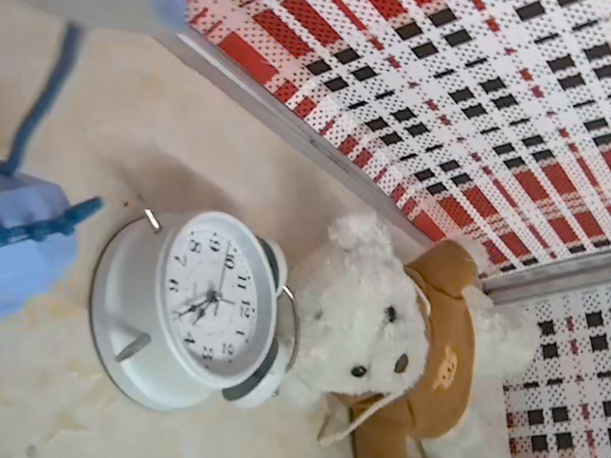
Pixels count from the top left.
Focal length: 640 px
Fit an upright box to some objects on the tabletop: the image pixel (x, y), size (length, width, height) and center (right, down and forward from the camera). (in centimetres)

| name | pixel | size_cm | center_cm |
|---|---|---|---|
| white alarm clock | [186, 310] | [11.6, 10.6, 5.4] | [-7.3, 4.3, 41.5] |

